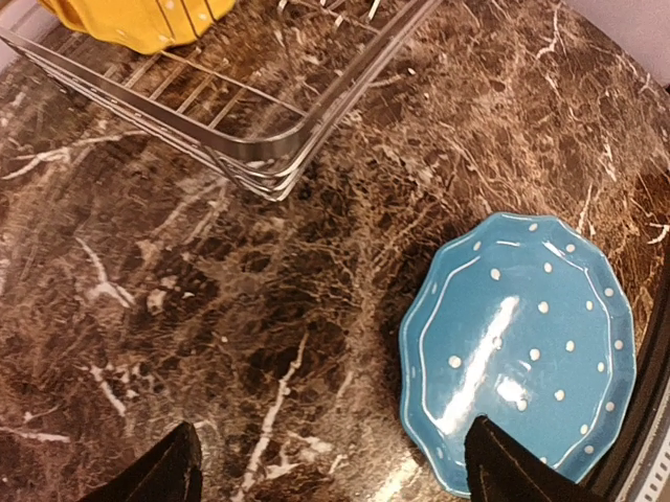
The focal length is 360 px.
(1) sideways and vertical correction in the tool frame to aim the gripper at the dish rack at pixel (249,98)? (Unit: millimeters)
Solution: Left 63 mm, up 91 mm
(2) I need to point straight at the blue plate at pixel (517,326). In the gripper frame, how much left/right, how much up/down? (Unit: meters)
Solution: Right 0.122 m, down 0.043 m
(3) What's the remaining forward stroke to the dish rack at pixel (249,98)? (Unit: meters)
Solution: 0.220 m
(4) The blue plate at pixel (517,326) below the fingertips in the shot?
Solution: No
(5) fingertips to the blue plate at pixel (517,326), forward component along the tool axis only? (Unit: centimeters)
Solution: 11.0 cm
